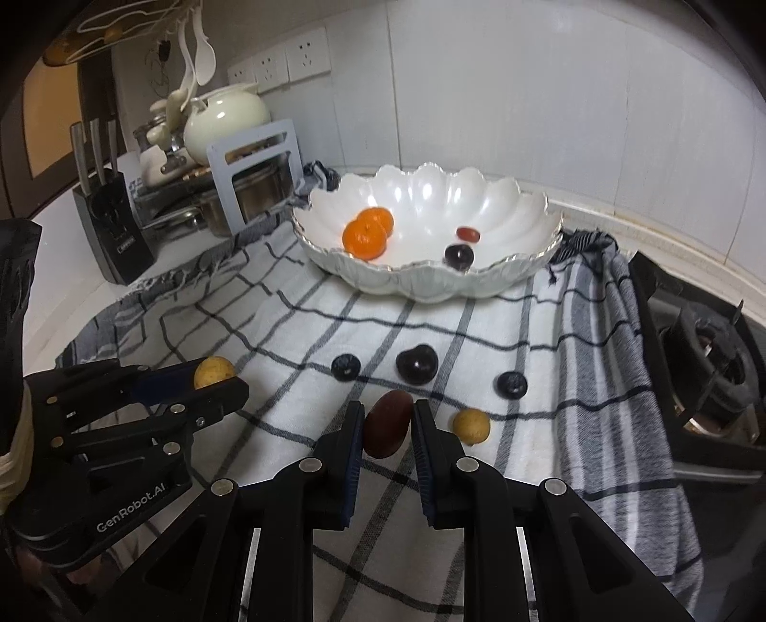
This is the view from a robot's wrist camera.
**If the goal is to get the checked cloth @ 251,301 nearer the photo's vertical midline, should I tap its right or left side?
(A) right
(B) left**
B

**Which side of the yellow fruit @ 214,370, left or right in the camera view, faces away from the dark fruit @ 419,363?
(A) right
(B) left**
B

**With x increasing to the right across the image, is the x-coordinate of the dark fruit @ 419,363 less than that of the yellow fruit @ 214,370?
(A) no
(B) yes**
A

